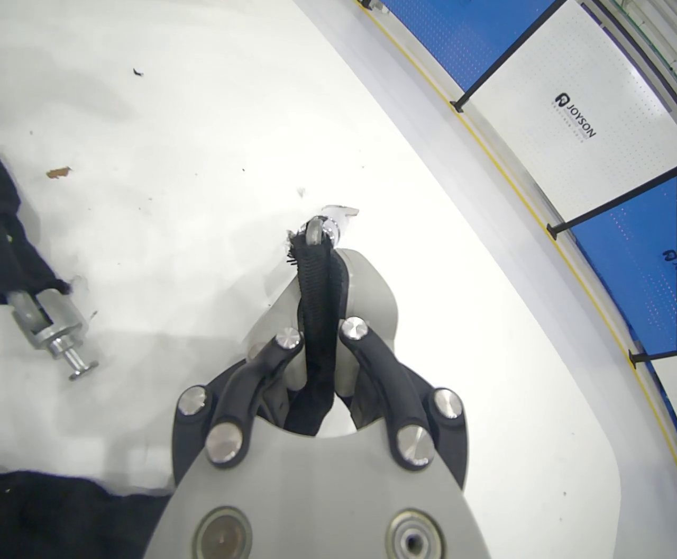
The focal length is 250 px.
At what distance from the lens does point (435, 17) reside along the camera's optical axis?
2.059 m

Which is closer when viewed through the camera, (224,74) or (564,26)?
(224,74)

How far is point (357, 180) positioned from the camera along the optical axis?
22.5cm

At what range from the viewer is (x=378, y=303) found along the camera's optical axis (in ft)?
0.313

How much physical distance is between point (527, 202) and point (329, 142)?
2.690 m

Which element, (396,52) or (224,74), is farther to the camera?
(396,52)

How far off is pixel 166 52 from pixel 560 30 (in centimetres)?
285.3

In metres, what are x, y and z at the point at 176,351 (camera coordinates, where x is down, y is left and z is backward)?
(0.036, 0.068, -0.118)

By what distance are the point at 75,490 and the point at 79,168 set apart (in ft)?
0.475

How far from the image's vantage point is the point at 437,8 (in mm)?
2010

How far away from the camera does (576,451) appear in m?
0.232

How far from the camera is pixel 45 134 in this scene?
12.3cm

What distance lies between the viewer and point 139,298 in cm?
11.9

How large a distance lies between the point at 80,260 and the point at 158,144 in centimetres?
8.3

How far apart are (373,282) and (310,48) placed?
319 mm

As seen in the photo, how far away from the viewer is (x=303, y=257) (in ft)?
0.330

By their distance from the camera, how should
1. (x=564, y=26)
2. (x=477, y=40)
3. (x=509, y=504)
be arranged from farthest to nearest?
1. (x=477, y=40)
2. (x=564, y=26)
3. (x=509, y=504)

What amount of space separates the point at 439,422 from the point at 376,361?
22mm

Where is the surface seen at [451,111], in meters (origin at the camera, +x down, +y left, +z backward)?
(-1.440, -1.137, -2.145)

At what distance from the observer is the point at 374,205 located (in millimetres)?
223

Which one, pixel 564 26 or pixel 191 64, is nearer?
pixel 191 64

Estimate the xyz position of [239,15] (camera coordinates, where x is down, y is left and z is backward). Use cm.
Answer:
(-26.3, 8.5, -24.1)

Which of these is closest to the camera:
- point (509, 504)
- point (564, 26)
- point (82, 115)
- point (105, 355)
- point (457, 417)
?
point (457, 417)
